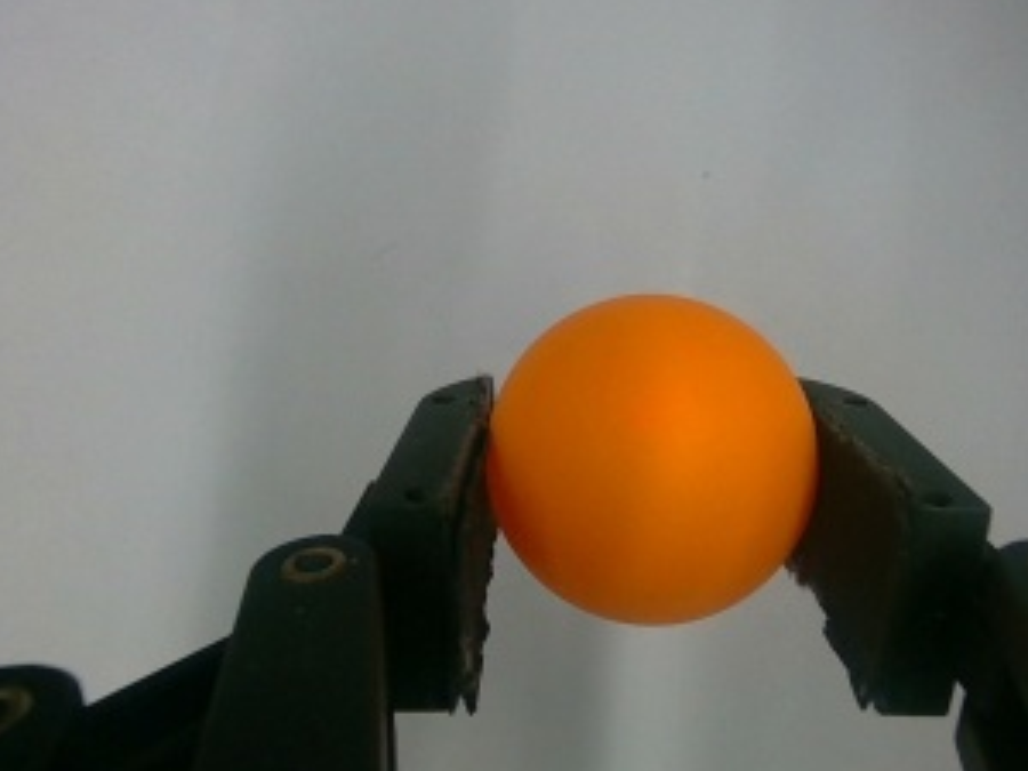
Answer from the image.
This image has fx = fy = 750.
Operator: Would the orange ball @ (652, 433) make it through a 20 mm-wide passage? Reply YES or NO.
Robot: NO
